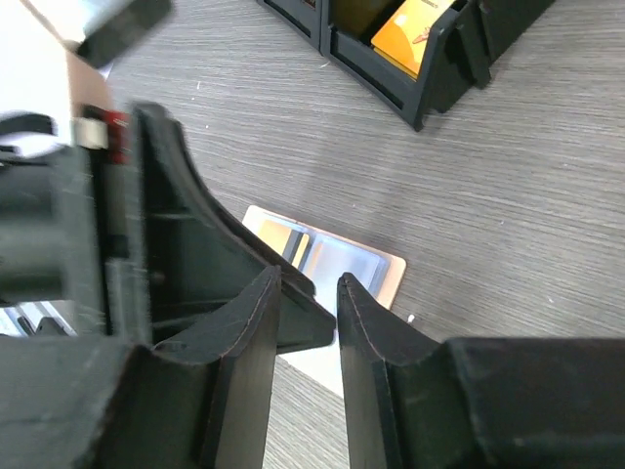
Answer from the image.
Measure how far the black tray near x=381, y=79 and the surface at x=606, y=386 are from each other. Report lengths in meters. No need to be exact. 0.27 m
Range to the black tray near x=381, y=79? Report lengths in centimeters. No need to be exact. 27 cm
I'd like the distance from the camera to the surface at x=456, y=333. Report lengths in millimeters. 234 mm
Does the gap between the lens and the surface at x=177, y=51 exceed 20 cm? yes
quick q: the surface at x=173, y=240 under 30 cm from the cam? yes
